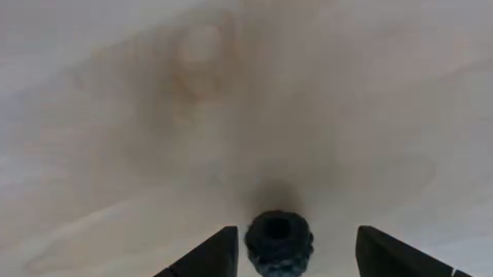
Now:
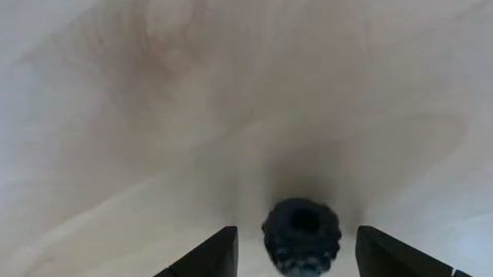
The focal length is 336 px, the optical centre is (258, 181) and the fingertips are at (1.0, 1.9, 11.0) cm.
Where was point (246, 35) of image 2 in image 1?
[262, 74]
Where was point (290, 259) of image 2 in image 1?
[270, 264]
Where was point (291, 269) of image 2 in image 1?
[271, 272]
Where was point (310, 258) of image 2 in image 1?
[291, 262]
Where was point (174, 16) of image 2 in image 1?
[203, 50]
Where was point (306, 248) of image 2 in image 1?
[284, 253]
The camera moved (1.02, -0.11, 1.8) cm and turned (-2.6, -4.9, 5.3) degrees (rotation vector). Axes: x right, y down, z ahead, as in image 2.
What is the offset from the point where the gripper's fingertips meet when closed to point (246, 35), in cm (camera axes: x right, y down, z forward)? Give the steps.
Same point in image 1: (262, 74)
Lens distortion: small
With the camera's turn undone = (262, 74) rotated by (2.6, 4.9, -5.3) degrees = (280, 55)
Shift in x = 280 - 246 = 34 px
Pixels from centre = 280 - 258 = 22 px
Depth = (focal length × move right - pixels from centre × move ahead) / shift = (336 × 1.02 - 22 × 1.8) / 34 = (342.72 - 39.6) / 34 = 303.12 / 34 = 8.9 cm
Right of the camera = (x - centre x) × depth / focal length = (246 - 258) × 8.9 / 336 = -0.3 cm
Down from the camera = (y - centre y) × depth / focal length = (35 - 181) × 8.9 / 336 = -3.9 cm
From the fingertips = (right, down, depth) - fingertips = (-0.3, -3.9, 8.9) - (1.0, 1.9, 11.0) = (-1.3, -5.8, -2.1) cm
Between the fingers? no
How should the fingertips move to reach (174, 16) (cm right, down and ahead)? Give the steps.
Same point in image 1: (203, 50)
Lens distortion: small
With the camera's turn undone = (203, 50) rotated by (2.6, 4.9, -5.3) degrees = (219, 38)
Shift in x = 219 - 174 = 45 px
Pixels from centre = 219 - 258 = -39 px
Depth = (focal length × move right - pixels from centre × move ahead) / shift = (336 × 1.02 - (-39) × 1.8) / 45 = (342.72 - (-70.2)) / 45 = 412.92 / 45 = 9.2 cm
Right of the camera = (x - centre x) × depth / focal length = (174 - 258) × 9.2 / 336 = -2.3 cm
Down from the camera = (y - centre y) × depth / focal length = (16 - 181) × 9.2 / 336 = -4.5 cm
From the fingertips = (right, down, depth) - fingertips = (-2.3, -4.5, 9.2) - (1.0, 1.9, 11.0) = (-3.3, -6.4, -1.8) cm
Between the fingers? no
